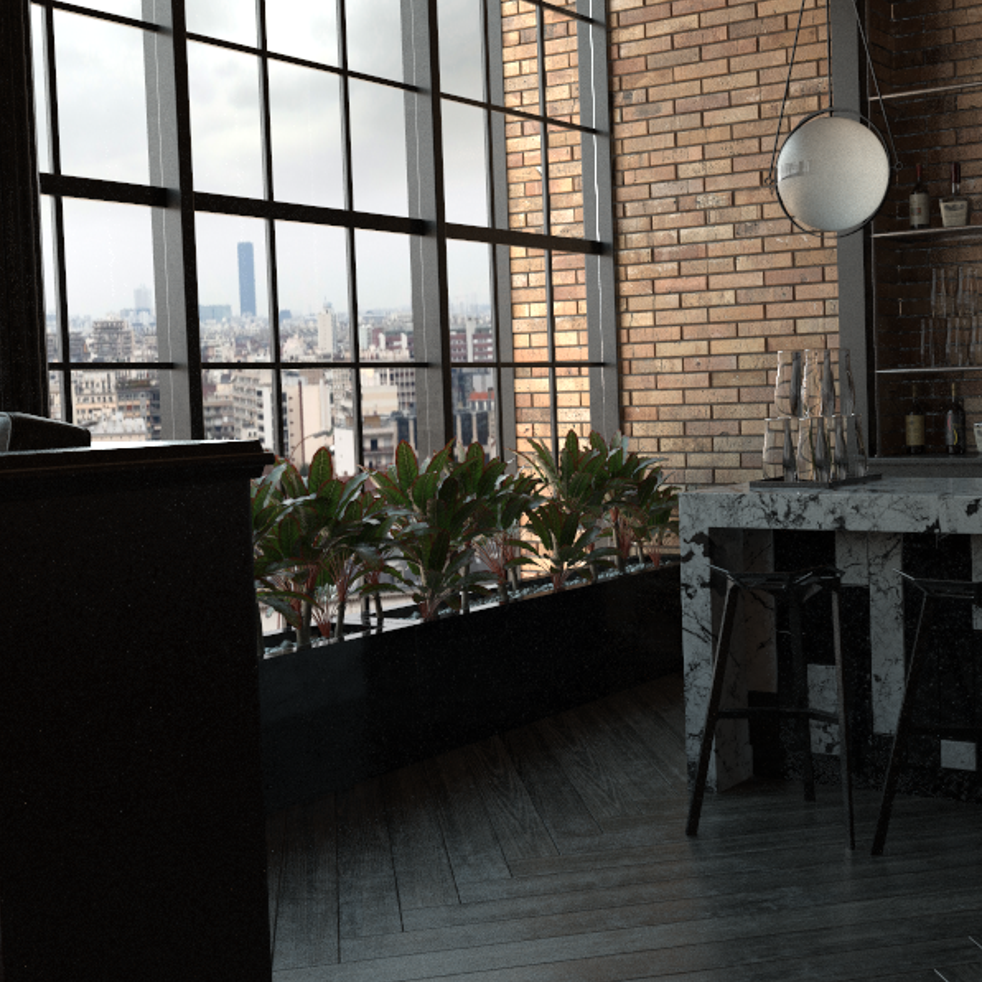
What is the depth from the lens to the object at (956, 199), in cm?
609.1
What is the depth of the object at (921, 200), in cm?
622.1
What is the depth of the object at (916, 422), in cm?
625.6
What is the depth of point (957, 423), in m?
6.088
